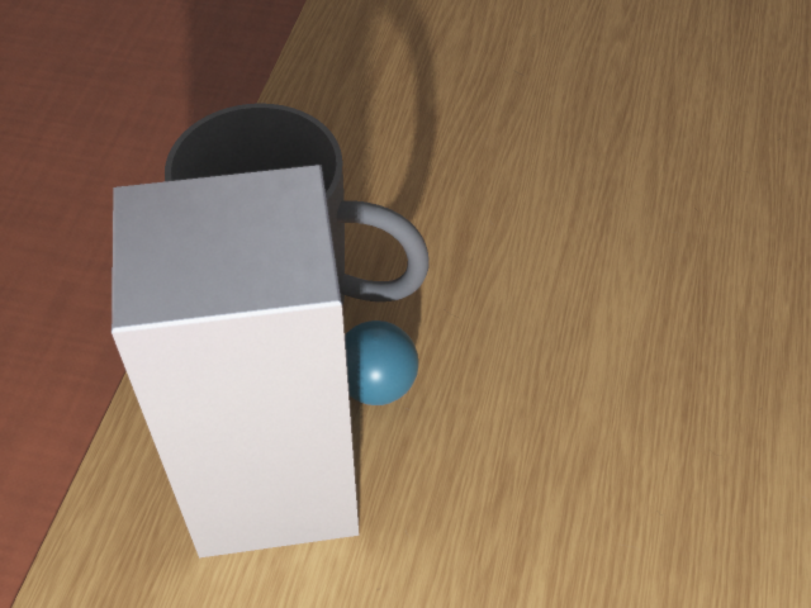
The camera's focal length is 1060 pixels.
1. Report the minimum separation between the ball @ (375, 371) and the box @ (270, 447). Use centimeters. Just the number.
0.5
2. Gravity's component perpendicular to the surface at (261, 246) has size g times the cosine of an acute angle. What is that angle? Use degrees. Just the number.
0
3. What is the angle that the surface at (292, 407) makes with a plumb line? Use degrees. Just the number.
0
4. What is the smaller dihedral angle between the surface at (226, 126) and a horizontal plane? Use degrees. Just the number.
89
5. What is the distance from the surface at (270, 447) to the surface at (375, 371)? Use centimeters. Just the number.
9.6
